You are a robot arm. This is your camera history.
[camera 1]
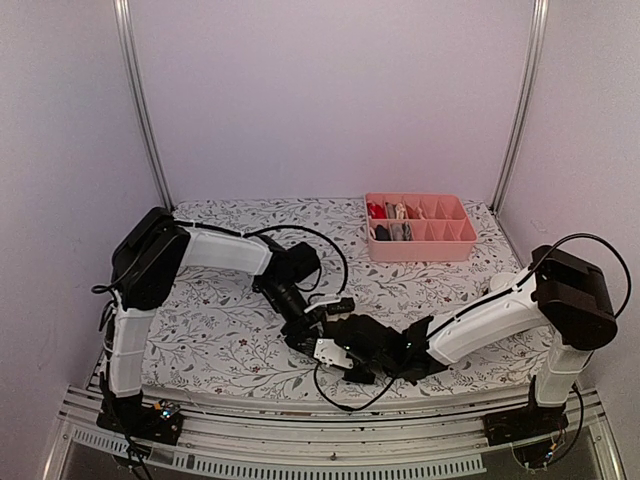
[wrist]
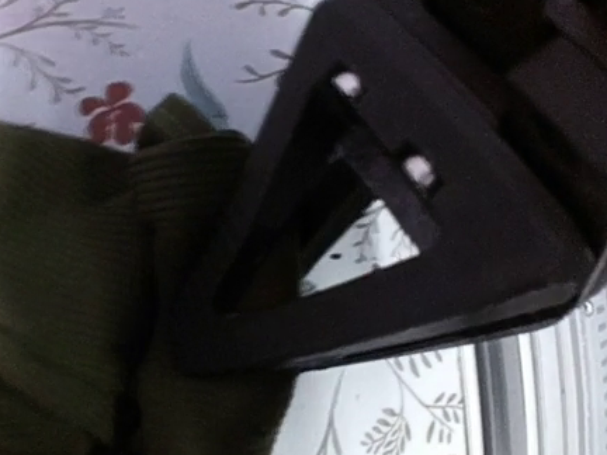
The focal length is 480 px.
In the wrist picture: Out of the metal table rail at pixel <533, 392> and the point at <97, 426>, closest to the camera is the point at <97, 426>.
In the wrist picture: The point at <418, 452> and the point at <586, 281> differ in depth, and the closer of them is the point at <586, 281>.
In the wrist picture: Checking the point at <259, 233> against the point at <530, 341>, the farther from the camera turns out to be the point at <530, 341>.
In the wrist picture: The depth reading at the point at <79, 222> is 98 mm.
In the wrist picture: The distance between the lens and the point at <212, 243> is 97 mm.
